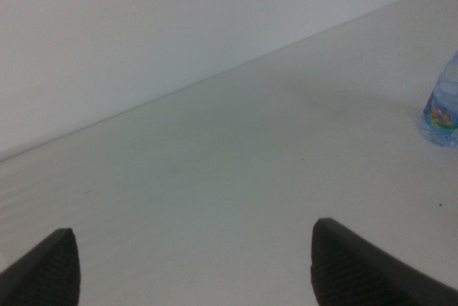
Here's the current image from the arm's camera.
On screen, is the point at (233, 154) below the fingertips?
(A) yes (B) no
(B)
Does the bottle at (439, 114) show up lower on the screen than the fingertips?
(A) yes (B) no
(B)
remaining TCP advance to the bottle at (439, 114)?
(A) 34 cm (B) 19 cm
(A)
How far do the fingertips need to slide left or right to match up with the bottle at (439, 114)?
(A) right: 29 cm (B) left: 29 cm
(A)
